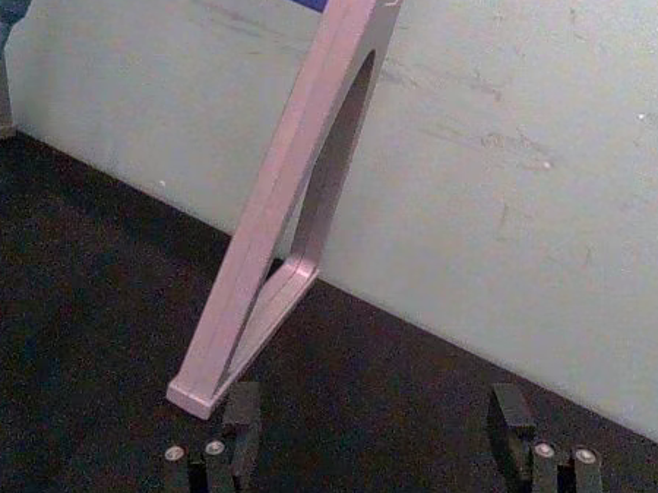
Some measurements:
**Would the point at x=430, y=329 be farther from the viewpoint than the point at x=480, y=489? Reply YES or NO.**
YES

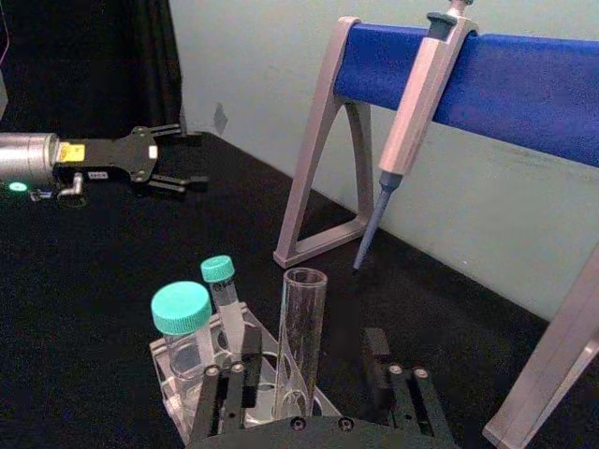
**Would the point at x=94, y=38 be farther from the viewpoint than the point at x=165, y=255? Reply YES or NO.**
YES

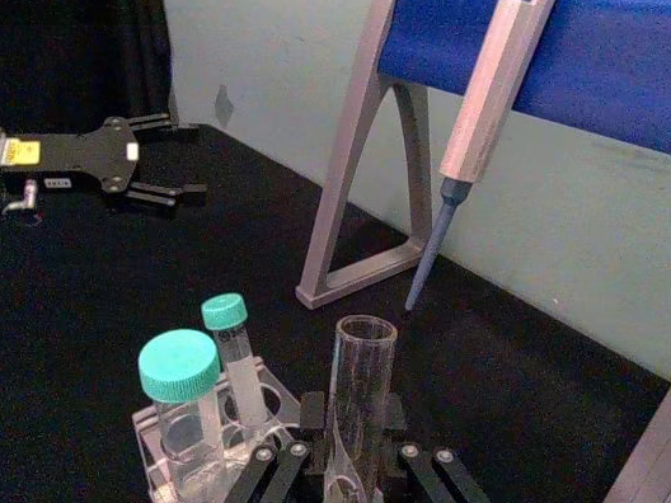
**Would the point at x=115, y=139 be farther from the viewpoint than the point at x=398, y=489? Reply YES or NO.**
YES

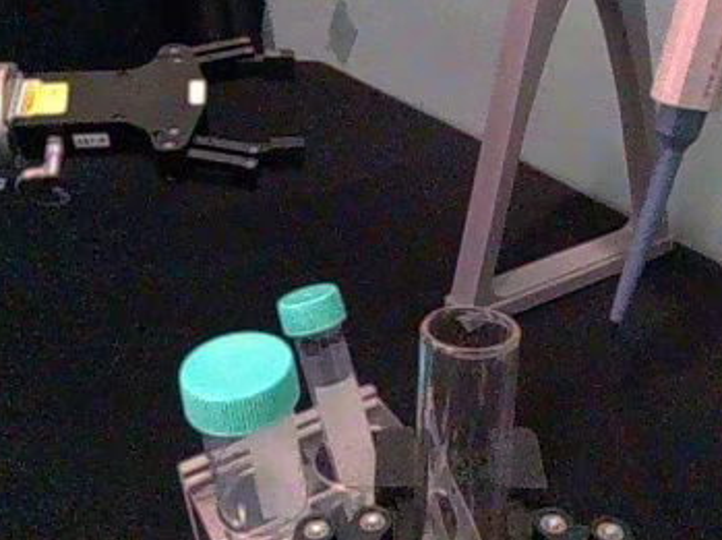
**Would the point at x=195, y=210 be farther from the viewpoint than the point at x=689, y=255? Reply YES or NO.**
YES

